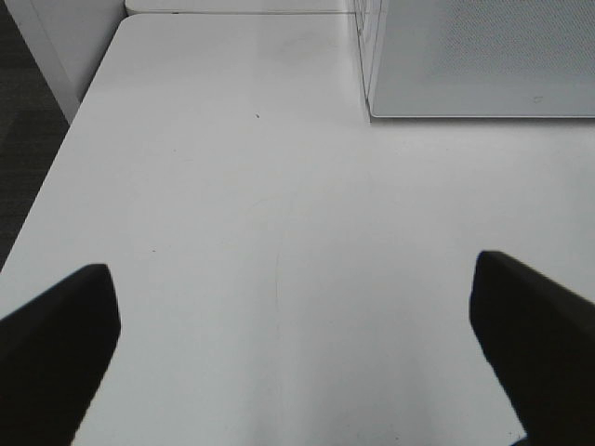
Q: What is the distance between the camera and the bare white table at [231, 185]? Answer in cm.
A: 48 centimeters
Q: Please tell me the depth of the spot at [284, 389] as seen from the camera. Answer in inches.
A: 13 inches
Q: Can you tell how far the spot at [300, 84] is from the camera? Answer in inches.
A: 23 inches
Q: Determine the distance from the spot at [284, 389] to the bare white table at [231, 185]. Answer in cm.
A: 22 centimeters
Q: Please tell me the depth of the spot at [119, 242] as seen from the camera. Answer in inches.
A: 17 inches
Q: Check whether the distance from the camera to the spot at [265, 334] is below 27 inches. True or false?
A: true
